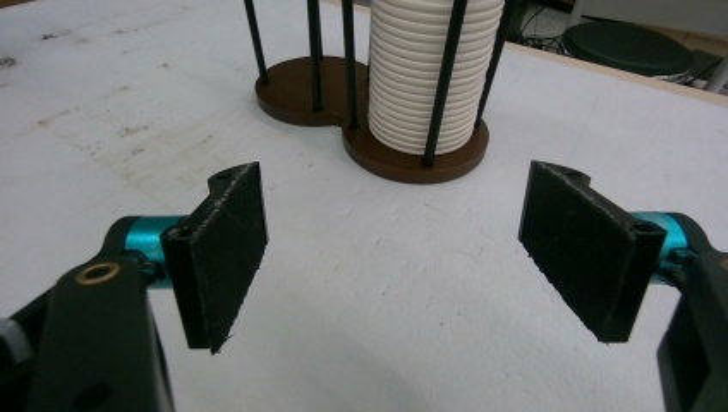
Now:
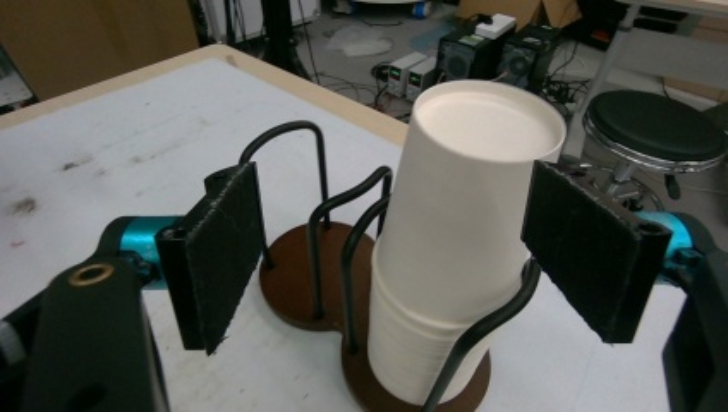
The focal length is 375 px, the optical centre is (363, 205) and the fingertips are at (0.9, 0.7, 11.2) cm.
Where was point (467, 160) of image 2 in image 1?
out of view
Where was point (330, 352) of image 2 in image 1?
[332, 138]
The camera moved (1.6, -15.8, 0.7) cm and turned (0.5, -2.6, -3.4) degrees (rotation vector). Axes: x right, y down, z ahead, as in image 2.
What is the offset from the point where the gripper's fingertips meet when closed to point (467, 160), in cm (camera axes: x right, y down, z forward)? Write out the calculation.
In image 1: out of view, so can't triangulate
Depth ≈ 11.9 cm
Right of the camera = (x - centre x) · depth / focal length = (467 - 363) · 11.9 / 375 = 3.3 cm
Down from the camera = (y - centre y) · depth / focal length = (160 - 205) · 11.9 / 375 = -1.4 cm
Offset = (right, down, depth) - fingertips = (3.3, -1.4, 11.9) - (0.9, 0.7, 11.2) = (2.4, -2.1, 0.7) cm
Between the fingers? maybe
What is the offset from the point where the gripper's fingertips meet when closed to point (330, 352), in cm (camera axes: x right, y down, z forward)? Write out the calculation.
In image 1: (332, 138)
Lens distortion: small
Without the rotation = (332, 138) rotated by (-0.5, 2.6, 3.4) degrees = (353, 140)
Disparity in y = 140 - 352 = -212 px
Pixels from centre = 140 - 205 = -65 px
Depth = (focal length · move down - pixels from centre · move ahead) / disparity = (375 · (-15.8) - (-65) · 0.7) / (-212) = (-5925 - (-45.5)) / (-212) = -5879.5 / (-212) = 27.7 cm
Right of the camera ≈ -2.5 cm
Down from the camera ≈ 11.0 cm
Offset = (right, down, depth) - fingertips = (-2.5, 11.0, 27.7) - (0.9, 0.7, 11.2) = (-3.4, 10.3, 16.5) cm
Between the fingers? no
